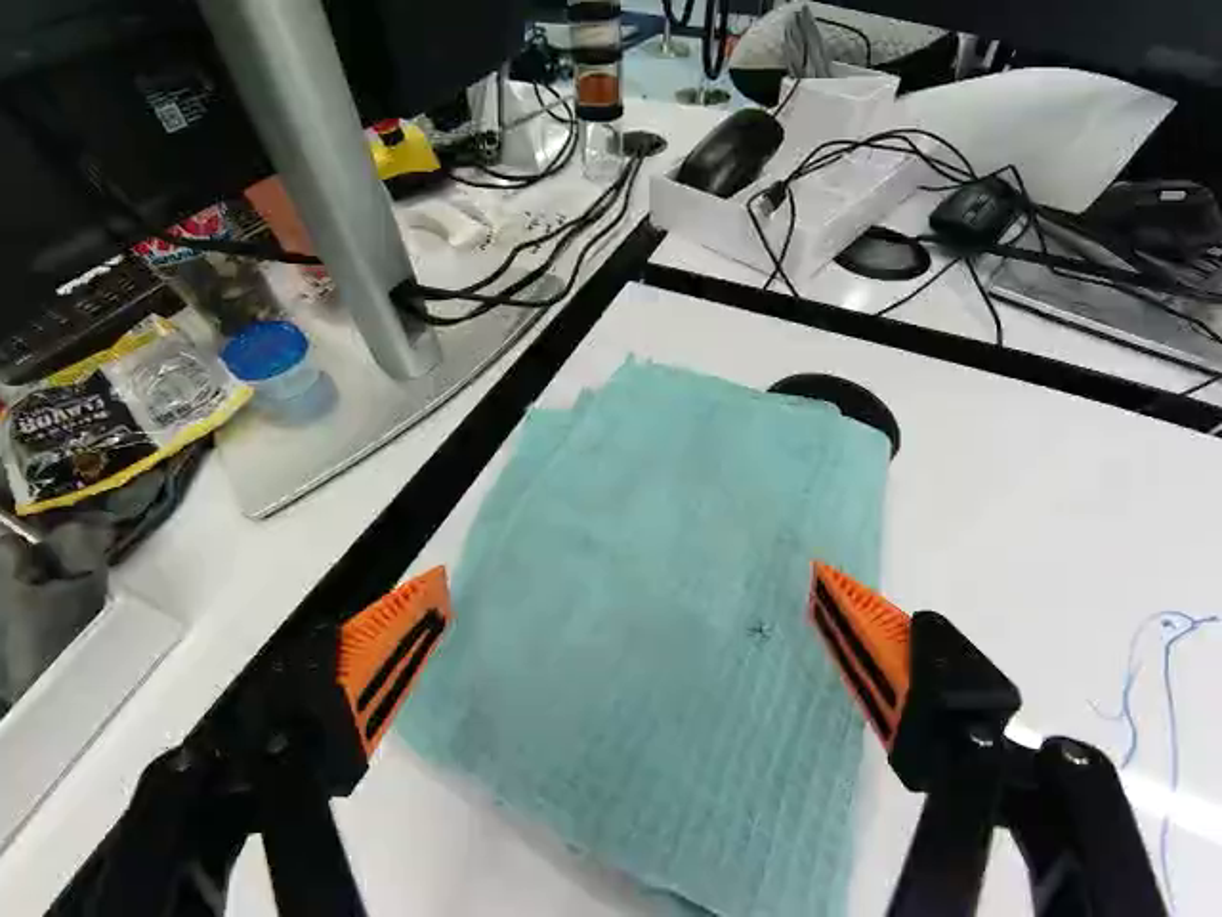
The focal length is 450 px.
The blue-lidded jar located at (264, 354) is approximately 5 cm in width.
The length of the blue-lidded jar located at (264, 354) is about 9 cm.
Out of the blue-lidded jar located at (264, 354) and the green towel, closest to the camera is the green towel.
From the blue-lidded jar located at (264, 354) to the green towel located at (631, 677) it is 37 cm.
